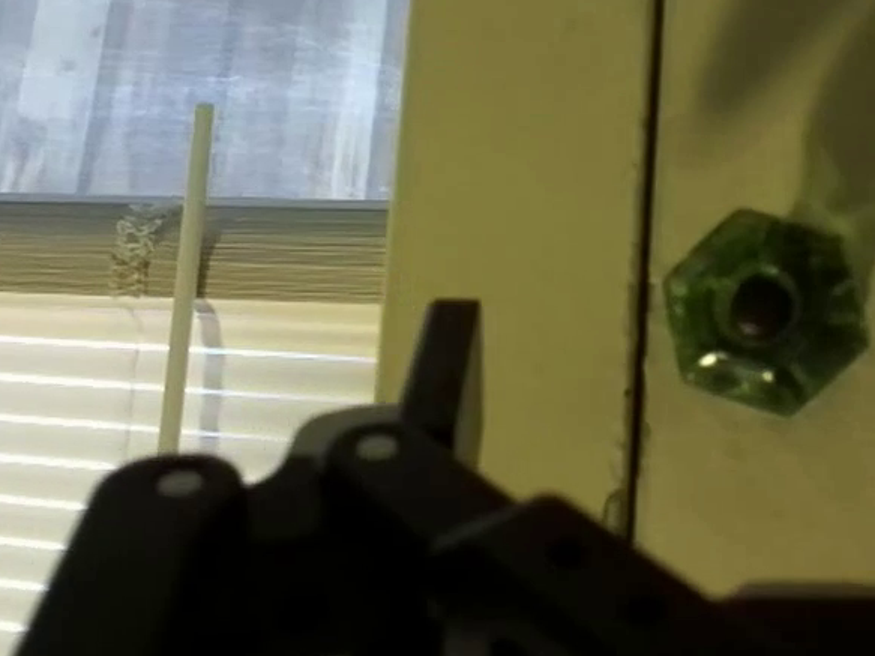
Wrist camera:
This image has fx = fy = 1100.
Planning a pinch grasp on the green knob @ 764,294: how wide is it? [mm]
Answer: 30 mm
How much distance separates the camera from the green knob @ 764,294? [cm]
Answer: 15.0 cm
